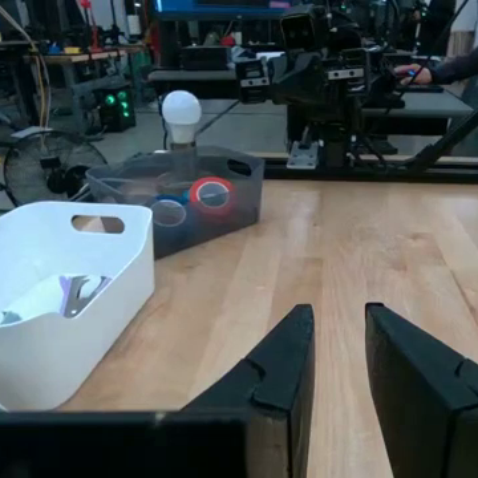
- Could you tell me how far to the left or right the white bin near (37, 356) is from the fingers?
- 17.4 centimeters left.
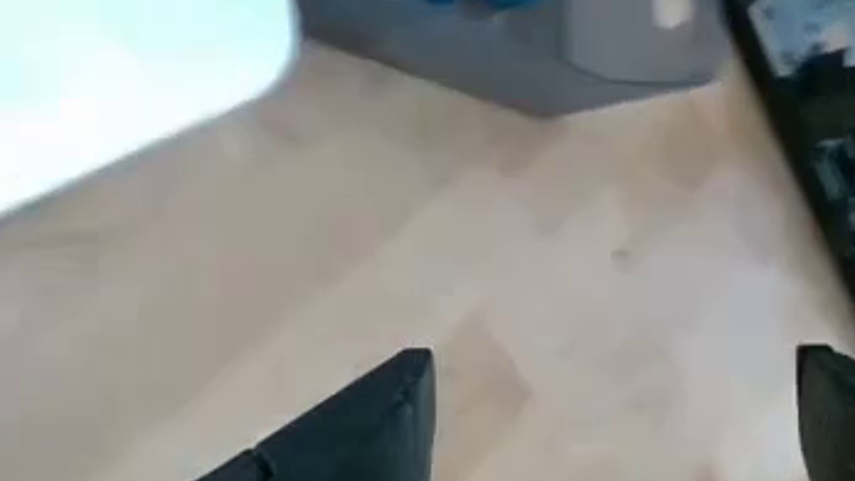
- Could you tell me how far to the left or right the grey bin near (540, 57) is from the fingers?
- 1.0 centimeters left.
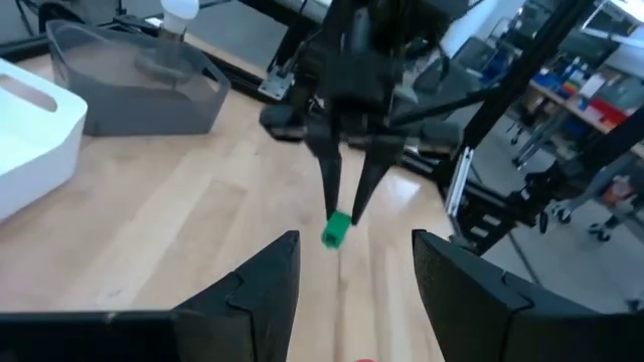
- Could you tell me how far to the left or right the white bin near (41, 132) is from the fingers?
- 29.7 centimeters left.
